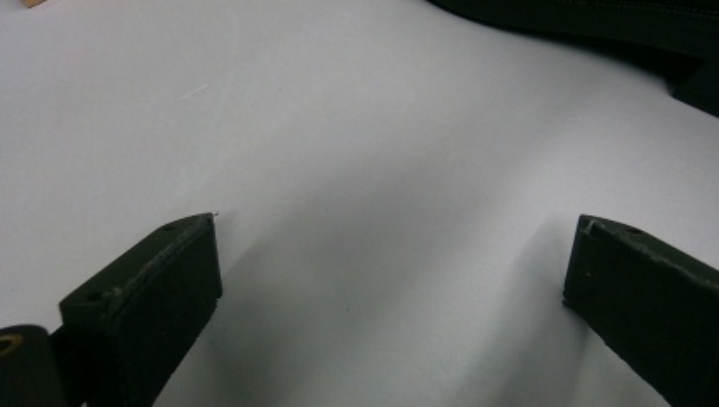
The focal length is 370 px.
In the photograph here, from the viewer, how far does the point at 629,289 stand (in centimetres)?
7.2

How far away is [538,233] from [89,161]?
148 mm

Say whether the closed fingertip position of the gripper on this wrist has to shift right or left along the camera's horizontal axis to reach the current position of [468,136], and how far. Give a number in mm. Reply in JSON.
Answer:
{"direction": "right", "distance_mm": 28}

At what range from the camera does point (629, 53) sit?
5.64 inches

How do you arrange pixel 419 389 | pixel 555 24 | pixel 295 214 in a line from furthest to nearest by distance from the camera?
pixel 555 24
pixel 295 214
pixel 419 389

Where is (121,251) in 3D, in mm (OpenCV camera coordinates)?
(-71, 14, 108)

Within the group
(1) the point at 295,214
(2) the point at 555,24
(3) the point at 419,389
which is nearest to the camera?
(3) the point at 419,389

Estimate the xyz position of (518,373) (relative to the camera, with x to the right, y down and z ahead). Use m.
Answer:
(0.042, 0.045, 0.096)

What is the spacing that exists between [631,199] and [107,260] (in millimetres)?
163

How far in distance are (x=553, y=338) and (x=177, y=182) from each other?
0.12 meters

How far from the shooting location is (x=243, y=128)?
0.13 metres

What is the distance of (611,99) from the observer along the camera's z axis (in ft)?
0.44

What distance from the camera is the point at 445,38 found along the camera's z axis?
147mm

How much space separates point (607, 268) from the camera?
0.253ft

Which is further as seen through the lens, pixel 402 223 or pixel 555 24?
pixel 555 24

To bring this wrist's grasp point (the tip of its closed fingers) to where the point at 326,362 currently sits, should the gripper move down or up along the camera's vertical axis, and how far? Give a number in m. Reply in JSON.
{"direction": "down", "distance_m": 0.034}

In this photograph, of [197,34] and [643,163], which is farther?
[197,34]

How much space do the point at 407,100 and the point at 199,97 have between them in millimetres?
76

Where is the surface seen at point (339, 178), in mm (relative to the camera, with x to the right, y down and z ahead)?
(-6, -8, 120)

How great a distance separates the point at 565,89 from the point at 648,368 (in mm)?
102

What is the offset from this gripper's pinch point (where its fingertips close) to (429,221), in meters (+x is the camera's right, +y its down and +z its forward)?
(0.012, -0.002, 0.001)

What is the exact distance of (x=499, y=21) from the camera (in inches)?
5.74

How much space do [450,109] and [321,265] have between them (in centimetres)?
7.2

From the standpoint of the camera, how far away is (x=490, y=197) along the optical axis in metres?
0.12

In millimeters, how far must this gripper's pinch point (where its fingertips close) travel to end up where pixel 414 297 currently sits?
22

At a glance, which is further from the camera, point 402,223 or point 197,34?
point 197,34

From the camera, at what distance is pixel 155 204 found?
11.6cm
